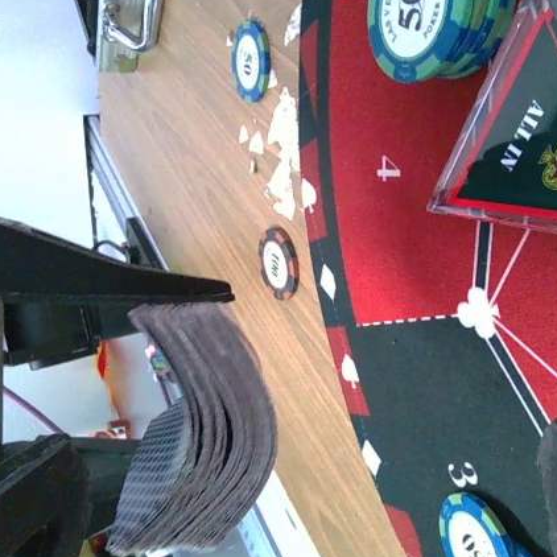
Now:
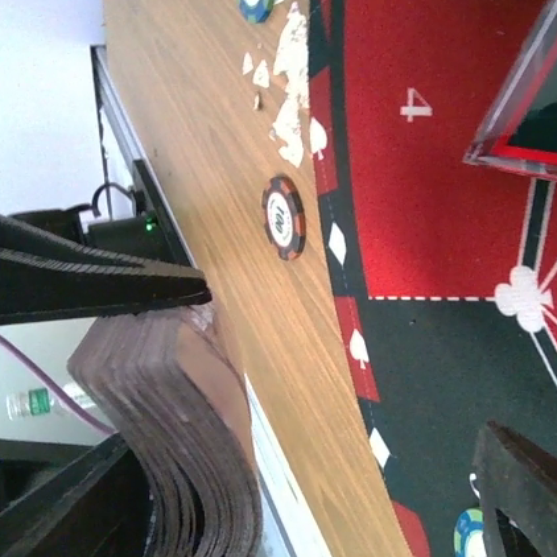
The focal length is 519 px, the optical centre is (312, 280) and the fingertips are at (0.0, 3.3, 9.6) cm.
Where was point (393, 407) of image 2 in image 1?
[382, 417]
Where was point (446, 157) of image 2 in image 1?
[414, 208]
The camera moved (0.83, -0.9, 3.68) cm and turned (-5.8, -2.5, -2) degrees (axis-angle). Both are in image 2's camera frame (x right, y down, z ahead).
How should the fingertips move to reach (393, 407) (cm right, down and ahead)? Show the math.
Same point in image 1: (382, 417)
Lens distortion: small
Corrected for the turn = (382, 417) rotated by (5.8, 2.5, 2) degrees = (400, 365)
Disparity in y = 365 - 407 = -42 px
Pixels from centre = 365 - 280 = 85 px
Depth = (focal length · move down - pixels from centre · move ahead) / disparity = (519 · (-0.9) - 85 · 3.68) / (-42) = (-467.1 - 312.8) / (-42) = -779.9 / (-42) = 18.6 cm
Right of the camera = (x - centre x) · depth / focal length = (393 - 312) · 18.6 / 519 = 2.9 cm
Down from the camera = (y - centre y) · depth / focal length = (407 - 280) · 18.6 / 519 = 4.6 cm
From the fingertips = (right, down, depth) - fingertips = (2.9, 4.6, 18.6) - (0.0, 3.3, 9.6) = (2.9, 1.3, 9.0) cm
Would closing now pinch that exact spot? no
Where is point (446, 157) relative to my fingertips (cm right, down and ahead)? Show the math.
Same point in image 1: (414, 208)
Lens distortion: small
Corrected for the turn = (414, 208) rotated by (5.8, 2.5, 2) degrees = (443, 157)
Disparity in x = 443 - 446 = -3 px, too small to triangulate
Estimated depth ≈ 14.1 cm
Right of the camera = (x - centre x) · depth / focal length = (446 - 312) · 14.1 / 519 = 3.6 cm
Down from the camera = (y - centre y) · depth / focal length = (157 - 280) · 14.1 / 519 = -3.3 cm
From the fingertips = (right, down, depth) - fingertips = (3.6, -3.3, 14.1) - (0.0, 3.3, 9.6) = (3.6, -6.6, 4.5) cm
Would closing now pinch that exact spot? no
